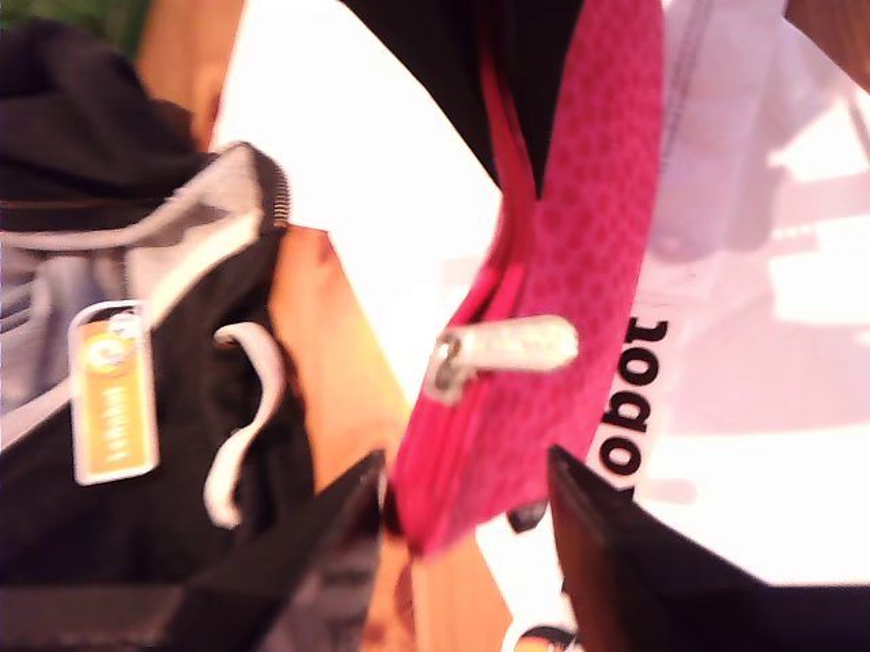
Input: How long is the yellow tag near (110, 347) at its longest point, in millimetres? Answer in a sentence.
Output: Measured along its longest side, the yellow tag near (110, 347) is about 102 mm.
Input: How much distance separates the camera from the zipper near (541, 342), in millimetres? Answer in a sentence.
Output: From the lens, the zipper near (541, 342) is about 107 mm away.
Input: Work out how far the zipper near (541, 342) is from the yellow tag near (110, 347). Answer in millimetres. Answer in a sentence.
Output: The distance separating the zipper near (541, 342) and the yellow tag near (110, 347) is roughly 317 mm.
